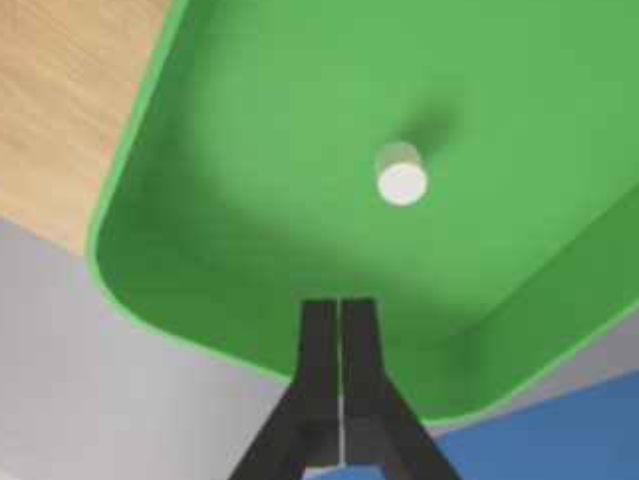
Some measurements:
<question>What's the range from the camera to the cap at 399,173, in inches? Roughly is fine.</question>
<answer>8 in</answer>
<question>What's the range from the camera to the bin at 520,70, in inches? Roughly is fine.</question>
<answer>8 in</answer>
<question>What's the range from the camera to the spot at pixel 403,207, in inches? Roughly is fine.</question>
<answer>10 in</answer>
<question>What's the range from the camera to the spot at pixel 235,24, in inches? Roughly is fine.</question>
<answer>7 in</answer>
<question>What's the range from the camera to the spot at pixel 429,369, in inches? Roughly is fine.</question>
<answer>12 in</answer>
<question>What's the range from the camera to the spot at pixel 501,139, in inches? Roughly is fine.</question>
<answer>8 in</answer>
